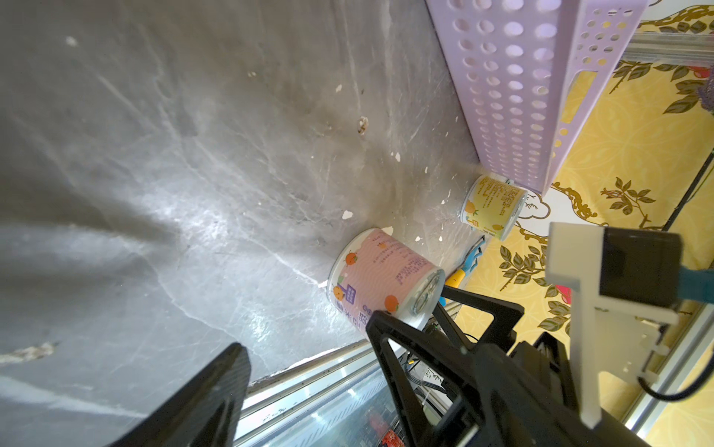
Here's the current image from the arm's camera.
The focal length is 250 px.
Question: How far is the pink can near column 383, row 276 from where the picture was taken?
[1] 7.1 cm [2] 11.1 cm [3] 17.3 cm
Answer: 3

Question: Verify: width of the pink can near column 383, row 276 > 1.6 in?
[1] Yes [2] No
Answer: 1

